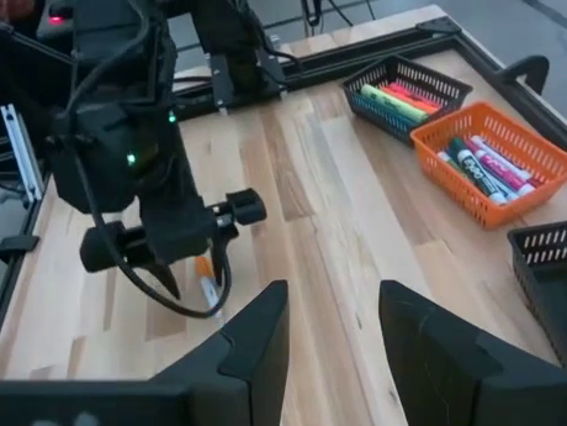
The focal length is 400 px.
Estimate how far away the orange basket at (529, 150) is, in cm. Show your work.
Real size ≈ 11.9 cm
Edge pixels: (454, 197), (520, 124)
Apparent size = √((520 - 454)² + (197 - 124)²) = 98 px
Depth = focal length × real size / apparent size = 400 × 11.9 / 98 = 48.6 cm
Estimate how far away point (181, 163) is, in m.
0.37
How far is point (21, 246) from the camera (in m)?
0.55
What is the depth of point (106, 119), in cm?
28.6
